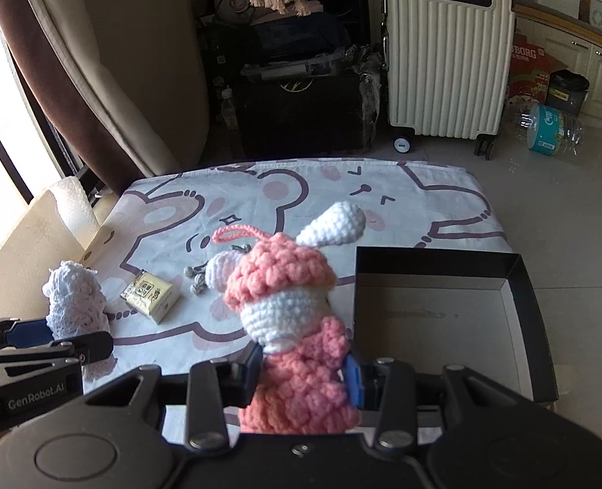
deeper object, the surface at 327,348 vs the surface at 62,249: the surface at 62,249
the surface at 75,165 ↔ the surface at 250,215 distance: 23 inches
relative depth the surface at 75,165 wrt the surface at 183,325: 12 inches
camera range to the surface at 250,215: 20 inches
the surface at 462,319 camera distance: 13 inches
